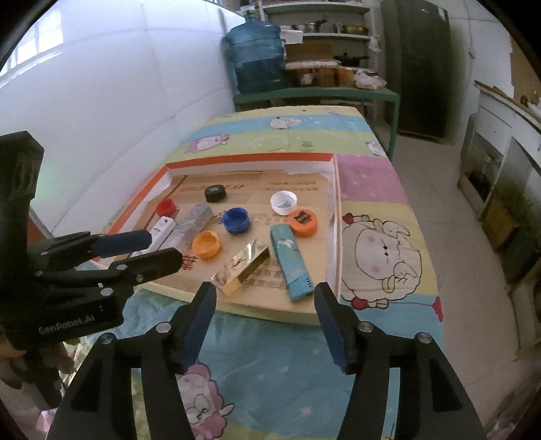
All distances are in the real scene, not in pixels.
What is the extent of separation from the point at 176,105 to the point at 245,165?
0.391 metres

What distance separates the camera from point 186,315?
8.2cm

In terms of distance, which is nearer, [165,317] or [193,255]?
[165,317]

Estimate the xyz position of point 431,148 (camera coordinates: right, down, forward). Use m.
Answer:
(1.481, -0.745, 1.320)

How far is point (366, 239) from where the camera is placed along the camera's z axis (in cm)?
20.5

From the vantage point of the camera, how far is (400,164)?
1185 mm

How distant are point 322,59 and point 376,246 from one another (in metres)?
1.056

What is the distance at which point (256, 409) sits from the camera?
0.113 metres

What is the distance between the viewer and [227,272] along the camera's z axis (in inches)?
7.25

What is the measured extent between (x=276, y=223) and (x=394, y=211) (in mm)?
149

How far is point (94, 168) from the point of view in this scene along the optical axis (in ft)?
0.913

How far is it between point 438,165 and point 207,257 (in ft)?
5.705

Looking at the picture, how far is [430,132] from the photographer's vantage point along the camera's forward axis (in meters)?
1.392

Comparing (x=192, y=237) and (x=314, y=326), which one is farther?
(x=192, y=237)

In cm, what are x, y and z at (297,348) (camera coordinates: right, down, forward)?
(2.4, 9.2, 14.4)

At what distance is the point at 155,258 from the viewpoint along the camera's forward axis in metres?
0.124

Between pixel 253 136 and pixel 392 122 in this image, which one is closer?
pixel 253 136

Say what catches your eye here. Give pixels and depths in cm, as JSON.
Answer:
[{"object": "gold case", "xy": [242, 267], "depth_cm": 18.5}, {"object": "teal tube", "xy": [290, 262], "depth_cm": 18.5}]
